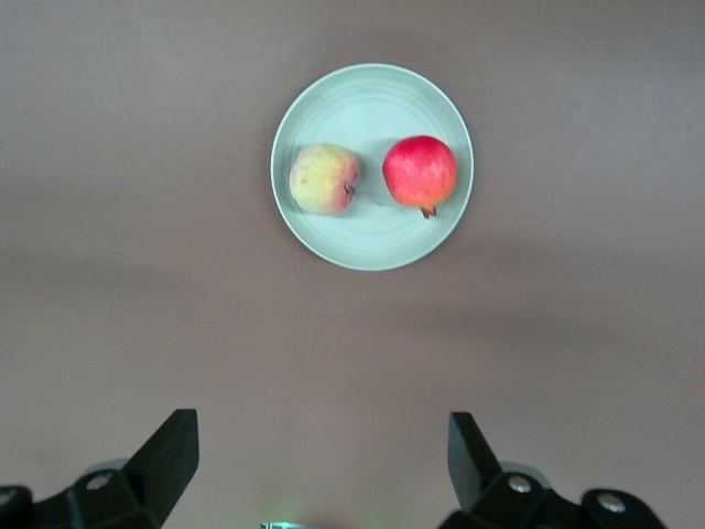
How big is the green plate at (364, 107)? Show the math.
True size ~ 22.8 cm
Edges: (372, 64), (372, 269)
Apparent size = 269 - 64 = 205 px
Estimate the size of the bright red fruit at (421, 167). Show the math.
True size ~ 7.7 cm
Edges: (402, 204), (437, 138)
Apparent size = sqrt((437 - 402)**2 + (204 - 138)**2) = 75 px
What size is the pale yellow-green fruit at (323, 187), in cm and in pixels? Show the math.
True size ~ 7.3 cm
Edges: (323, 143), (323, 213)
Apparent size = 213 - 143 = 70 px
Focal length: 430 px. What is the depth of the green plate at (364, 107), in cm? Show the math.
Depth = focal length * true size / apparent size = 430 * 22.8 / 205 = 47.8 cm
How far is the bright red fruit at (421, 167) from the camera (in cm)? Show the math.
Depth = focal length * true size / apparent size = 430 * 7.7 / 75 = 44.1 cm
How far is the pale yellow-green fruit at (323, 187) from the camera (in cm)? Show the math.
Depth = focal length * true size / apparent size = 430 * 7.3 / 70 = 44.8 cm
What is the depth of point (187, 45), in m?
0.461
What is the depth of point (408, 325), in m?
0.557
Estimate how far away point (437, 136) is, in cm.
48.0
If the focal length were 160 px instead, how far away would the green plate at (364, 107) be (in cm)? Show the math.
Depth = focal length * true size / apparent size = 160 * 22.8 / 205 = 17.8 cm
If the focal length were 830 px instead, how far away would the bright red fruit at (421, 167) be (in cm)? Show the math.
Depth = focal length * true size / apparent size = 830 * 7.7 / 75 = 85.2 cm
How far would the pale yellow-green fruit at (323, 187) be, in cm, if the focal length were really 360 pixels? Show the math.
Depth = focal length * true size / apparent size = 360 * 7.3 / 70 = 37.5 cm
